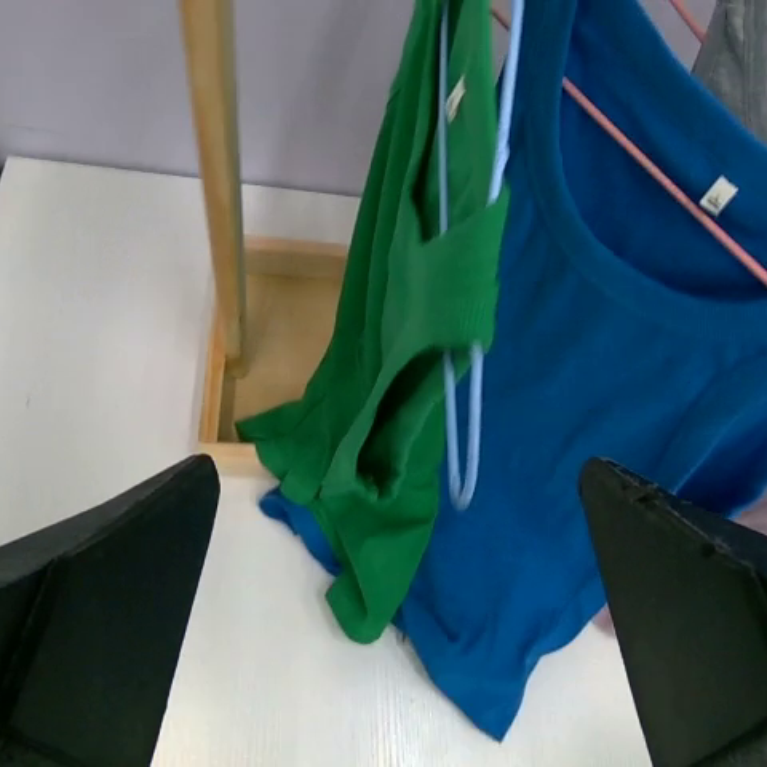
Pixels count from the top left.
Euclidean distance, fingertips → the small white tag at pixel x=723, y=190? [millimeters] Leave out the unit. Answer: 253
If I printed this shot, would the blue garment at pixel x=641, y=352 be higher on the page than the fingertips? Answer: yes
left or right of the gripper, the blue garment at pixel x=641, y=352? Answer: right
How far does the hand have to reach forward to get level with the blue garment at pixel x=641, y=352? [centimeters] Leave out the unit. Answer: 18.5
